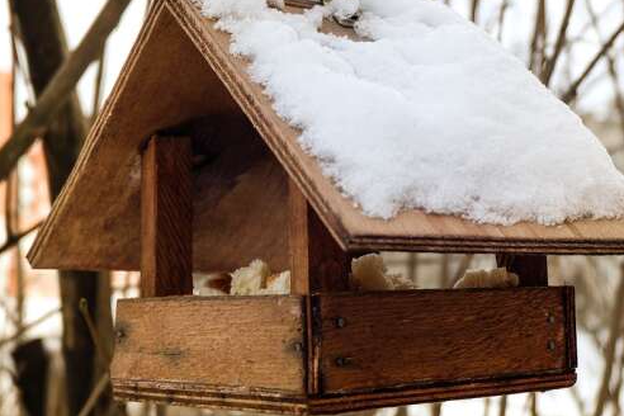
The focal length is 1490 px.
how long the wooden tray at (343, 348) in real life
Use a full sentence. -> The object referred to as the wooden tray at (343, 348) is roughly 27.9 cm long.
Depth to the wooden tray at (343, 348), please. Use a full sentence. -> The distance from the camera to the wooden tray at (343, 348) is 86.3 cm.
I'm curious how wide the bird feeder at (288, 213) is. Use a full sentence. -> For the bird feeder at (288, 213), the width is 34.2 cm.
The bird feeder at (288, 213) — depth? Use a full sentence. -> The depth of the bird feeder at (288, 213) is 99.1 cm.
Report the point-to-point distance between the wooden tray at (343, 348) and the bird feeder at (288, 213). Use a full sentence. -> The distance separating the wooden tray at (343, 348) and the bird feeder at (288, 213) is roughly 15.2 cm.
